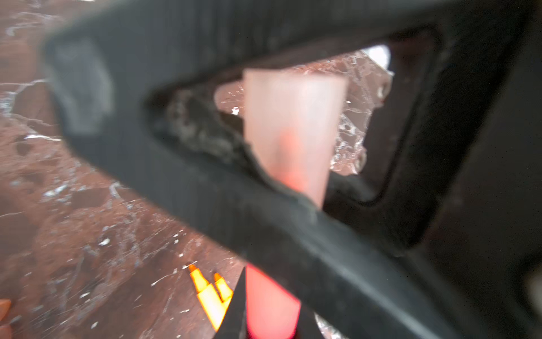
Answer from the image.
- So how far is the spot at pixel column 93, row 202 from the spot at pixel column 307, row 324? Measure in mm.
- About 243 mm apart.
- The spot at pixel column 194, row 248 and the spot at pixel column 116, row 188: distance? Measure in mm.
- About 108 mm.
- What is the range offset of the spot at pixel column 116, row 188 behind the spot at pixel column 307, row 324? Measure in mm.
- About 152 mm.
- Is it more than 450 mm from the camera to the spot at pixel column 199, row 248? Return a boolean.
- false
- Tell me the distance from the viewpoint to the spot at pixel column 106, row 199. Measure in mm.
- It's about 205 mm away.
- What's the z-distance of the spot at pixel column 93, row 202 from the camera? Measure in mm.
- 200 mm from the camera.
